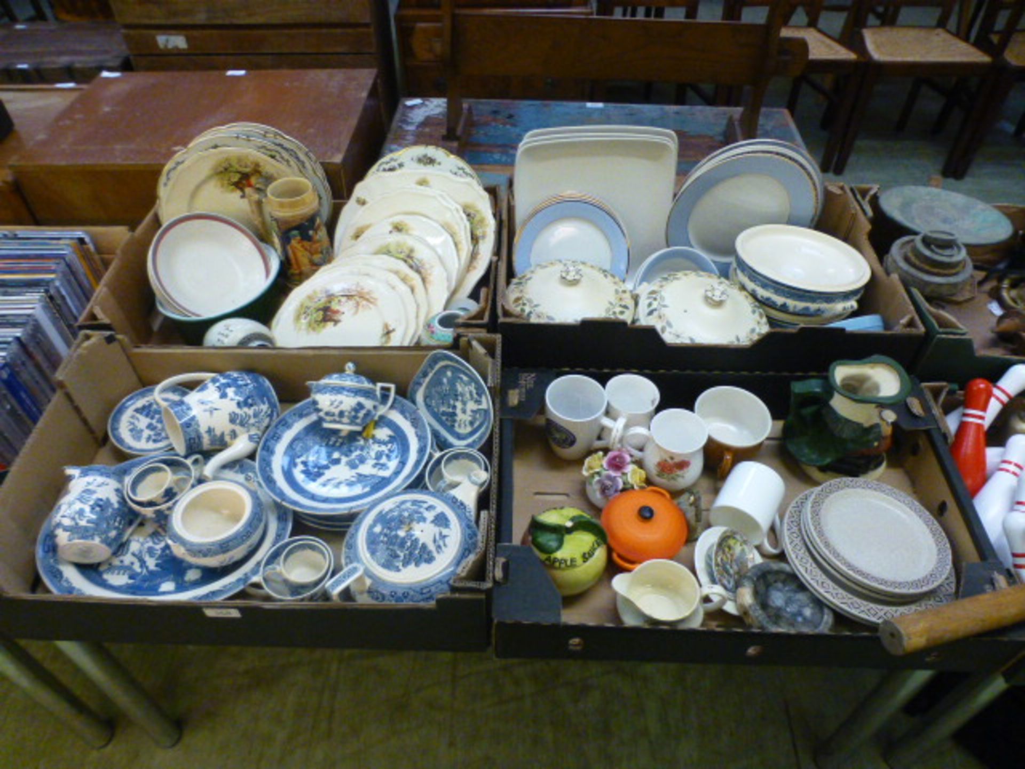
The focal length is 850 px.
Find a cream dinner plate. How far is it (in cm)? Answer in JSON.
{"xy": [341, 313], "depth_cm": 116.7}
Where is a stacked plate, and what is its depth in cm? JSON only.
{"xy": [237, 174], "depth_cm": 131.1}
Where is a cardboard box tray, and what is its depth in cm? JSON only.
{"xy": [726, 357], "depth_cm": 112.7}
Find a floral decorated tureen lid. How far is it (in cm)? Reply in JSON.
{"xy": [701, 311], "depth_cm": 116.4}
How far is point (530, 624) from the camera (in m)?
0.899
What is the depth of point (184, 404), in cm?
106.4
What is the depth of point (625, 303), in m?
1.192
